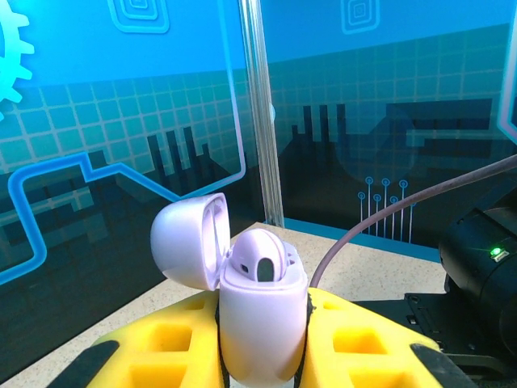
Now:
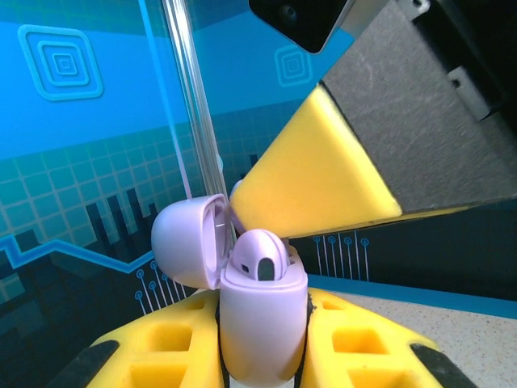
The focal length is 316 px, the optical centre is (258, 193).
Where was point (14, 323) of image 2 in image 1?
[85, 230]
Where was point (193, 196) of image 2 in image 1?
[243, 142]
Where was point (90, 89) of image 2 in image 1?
[158, 24]
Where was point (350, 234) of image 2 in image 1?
[398, 193]
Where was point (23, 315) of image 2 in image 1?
[91, 224]
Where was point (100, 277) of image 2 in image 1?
[155, 204]
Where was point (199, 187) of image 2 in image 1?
[250, 134]
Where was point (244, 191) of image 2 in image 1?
moved
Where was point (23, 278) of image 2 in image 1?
[93, 192]
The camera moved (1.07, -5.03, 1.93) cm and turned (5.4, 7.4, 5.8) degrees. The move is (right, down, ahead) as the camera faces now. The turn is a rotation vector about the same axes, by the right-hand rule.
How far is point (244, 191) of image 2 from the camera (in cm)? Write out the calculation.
Match in image 1: it moved, so can't triangulate
Depth ≈ 8.3 cm
